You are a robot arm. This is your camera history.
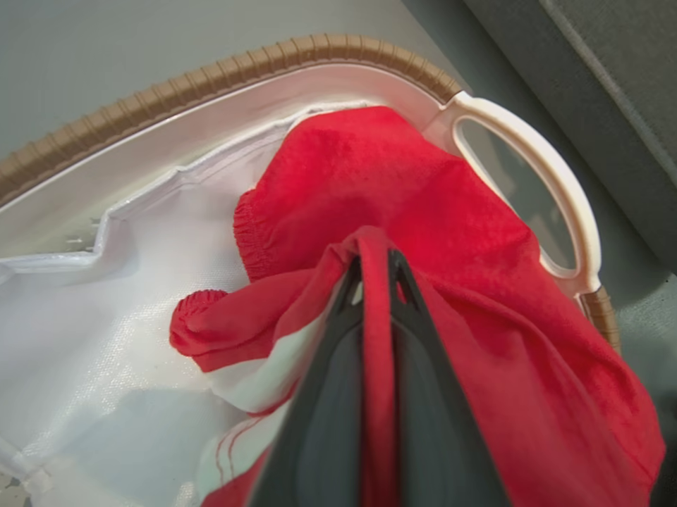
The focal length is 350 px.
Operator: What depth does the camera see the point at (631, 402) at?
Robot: about 120 millimetres
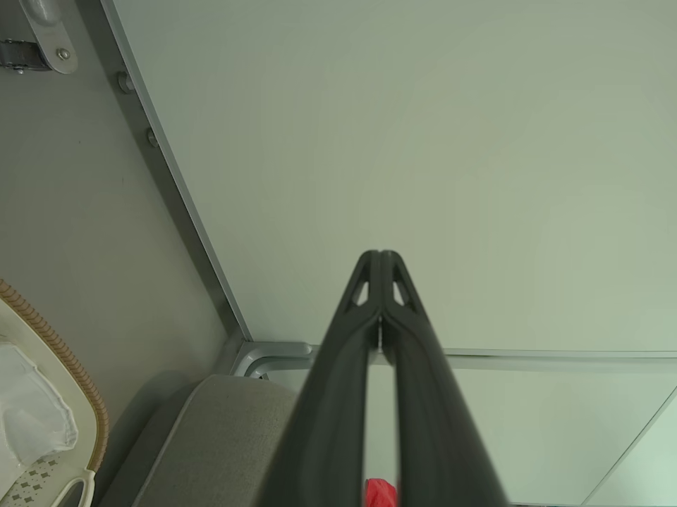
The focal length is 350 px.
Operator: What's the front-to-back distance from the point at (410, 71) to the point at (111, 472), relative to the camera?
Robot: about 101 millimetres
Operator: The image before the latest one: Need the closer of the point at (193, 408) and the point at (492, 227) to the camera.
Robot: the point at (492, 227)
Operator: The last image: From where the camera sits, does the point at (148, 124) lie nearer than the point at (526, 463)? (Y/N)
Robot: Y
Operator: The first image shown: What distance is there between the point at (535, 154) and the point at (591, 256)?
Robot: about 53 millimetres
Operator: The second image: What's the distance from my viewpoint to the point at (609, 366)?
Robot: about 783 millimetres
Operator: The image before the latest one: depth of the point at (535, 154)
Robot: about 138 millimetres
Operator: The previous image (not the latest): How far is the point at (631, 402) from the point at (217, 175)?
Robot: about 215 millimetres
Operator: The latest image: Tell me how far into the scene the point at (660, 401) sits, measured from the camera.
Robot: about 849 millimetres
